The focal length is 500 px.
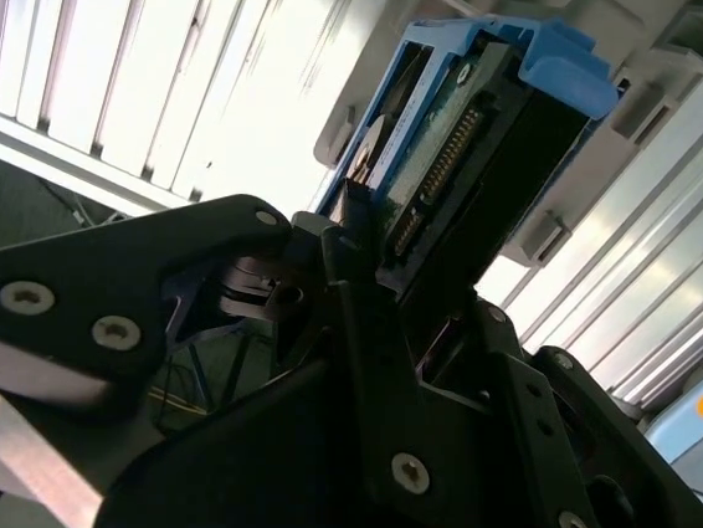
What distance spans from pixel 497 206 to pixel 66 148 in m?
0.374

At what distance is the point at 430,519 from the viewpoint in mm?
60

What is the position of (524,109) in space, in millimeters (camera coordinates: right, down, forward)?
(36, -32, 101)

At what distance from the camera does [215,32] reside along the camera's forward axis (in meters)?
0.336

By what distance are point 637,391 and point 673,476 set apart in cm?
46.8

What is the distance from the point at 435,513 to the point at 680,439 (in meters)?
0.530

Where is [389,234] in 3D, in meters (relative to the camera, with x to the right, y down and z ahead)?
(0.010, -0.007, 0.124)

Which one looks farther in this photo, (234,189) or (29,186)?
(29,186)

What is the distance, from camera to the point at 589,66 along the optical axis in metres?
0.096

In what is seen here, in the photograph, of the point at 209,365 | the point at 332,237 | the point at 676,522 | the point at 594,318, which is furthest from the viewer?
the point at 209,365

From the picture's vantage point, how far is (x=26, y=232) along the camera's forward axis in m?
1.382

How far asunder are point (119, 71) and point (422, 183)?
0.317 m

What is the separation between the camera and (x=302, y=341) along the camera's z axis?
0.103 m

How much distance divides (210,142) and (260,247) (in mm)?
298

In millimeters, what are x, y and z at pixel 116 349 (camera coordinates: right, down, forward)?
(-31, 11, 66)

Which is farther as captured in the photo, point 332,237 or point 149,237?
point 332,237

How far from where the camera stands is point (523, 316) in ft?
1.472

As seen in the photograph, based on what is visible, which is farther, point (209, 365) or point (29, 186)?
point (209, 365)

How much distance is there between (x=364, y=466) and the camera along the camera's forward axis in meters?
0.063

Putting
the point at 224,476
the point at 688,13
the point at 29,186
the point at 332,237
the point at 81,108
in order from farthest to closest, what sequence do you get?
1. the point at 29,186
2. the point at 81,108
3. the point at 688,13
4. the point at 332,237
5. the point at 224,476

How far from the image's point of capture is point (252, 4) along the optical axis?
32.6 centimetres

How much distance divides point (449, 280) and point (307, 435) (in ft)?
0.196

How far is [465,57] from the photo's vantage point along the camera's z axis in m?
0.130
